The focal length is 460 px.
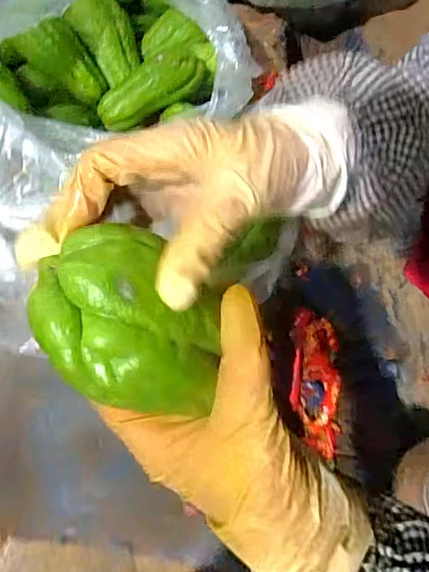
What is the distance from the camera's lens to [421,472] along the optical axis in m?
0.43

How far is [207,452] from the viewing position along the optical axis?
0.22 metres

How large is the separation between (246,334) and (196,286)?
0.127 feet

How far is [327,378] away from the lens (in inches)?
23.92

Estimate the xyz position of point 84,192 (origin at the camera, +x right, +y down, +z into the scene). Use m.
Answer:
(-0.058, -0.045, 0.200)

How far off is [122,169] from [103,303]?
0.188 feet

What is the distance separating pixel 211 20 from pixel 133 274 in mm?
405

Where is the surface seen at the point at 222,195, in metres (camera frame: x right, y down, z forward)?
(0.003, -0.041, 0.190)

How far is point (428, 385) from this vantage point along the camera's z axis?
48.9 centimetres

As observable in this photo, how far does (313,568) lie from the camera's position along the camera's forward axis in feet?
0.75

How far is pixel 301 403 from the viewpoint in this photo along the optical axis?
600 mm

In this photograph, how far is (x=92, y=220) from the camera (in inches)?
8.17

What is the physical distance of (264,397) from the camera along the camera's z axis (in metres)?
0.21

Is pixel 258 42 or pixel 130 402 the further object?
pixel 258 42

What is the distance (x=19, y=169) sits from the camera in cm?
37.5

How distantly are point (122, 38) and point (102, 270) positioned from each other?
42.1 centimetres

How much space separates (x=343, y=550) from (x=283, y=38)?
2.029ft

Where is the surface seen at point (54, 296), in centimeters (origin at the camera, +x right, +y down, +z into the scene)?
(-6.3, -0.1, 19.2)

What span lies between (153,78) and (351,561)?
0.41 m
